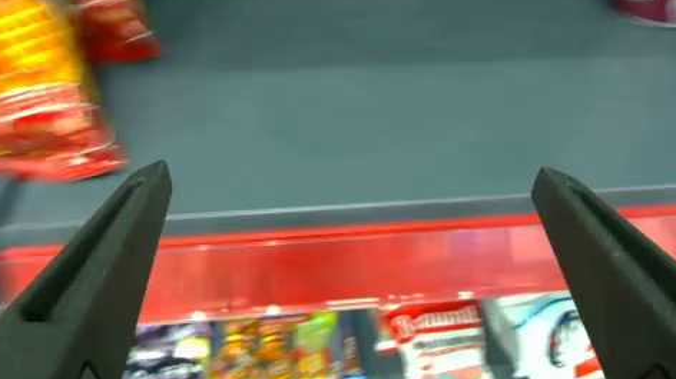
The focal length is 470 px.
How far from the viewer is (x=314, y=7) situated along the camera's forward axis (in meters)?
0.374

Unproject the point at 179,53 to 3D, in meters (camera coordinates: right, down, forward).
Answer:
(-0.108, -0.093, 0.321)

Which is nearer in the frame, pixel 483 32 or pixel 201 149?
pixel 201 149

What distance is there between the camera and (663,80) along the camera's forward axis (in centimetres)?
30.0

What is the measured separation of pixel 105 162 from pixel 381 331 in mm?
439

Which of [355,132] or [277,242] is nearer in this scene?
[277,242]

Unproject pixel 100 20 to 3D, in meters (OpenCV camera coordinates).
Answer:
(-0.151, -0.108, 0.297)

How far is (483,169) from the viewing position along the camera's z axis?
23.6 cm

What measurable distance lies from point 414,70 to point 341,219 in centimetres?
13.9

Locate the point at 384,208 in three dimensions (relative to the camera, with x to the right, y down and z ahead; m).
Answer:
(0.021, 0.009, 0.212)

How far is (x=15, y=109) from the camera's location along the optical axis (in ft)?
0.688

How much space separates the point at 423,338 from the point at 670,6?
1.321 ft

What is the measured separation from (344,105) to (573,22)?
0.203 m

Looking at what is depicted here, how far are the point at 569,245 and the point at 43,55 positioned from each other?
23.5 centimetres

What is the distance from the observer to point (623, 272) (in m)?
0.092

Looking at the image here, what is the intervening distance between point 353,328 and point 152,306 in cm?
41.5

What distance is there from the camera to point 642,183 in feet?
0.745

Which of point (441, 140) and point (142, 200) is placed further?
point (441, 140)

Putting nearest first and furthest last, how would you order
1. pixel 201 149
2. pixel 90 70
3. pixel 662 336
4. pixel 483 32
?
pixel 662 336 < pixel 201 149 < pixel 90 70 < pixel 483 32

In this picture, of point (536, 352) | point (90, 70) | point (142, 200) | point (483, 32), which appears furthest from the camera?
point (536, 352)

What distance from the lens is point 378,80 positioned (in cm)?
29.8

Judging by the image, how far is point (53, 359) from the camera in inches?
2.69

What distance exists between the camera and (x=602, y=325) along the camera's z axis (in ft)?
0.327
